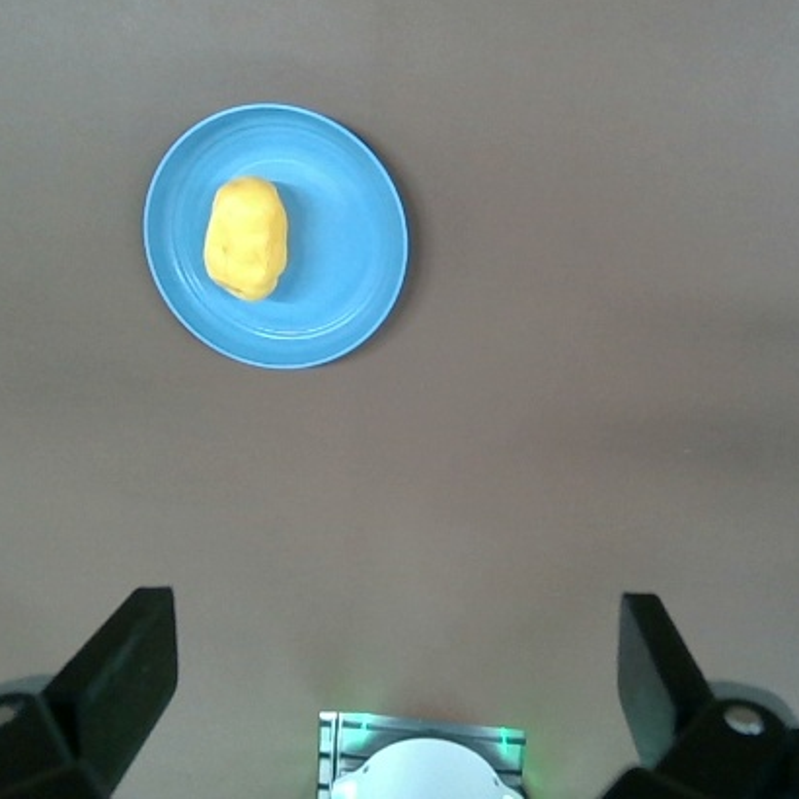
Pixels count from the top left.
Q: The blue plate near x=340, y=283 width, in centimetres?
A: approx. 19.9 centimetres
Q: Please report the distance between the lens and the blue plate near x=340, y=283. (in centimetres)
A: approx. 58.6 centimetres
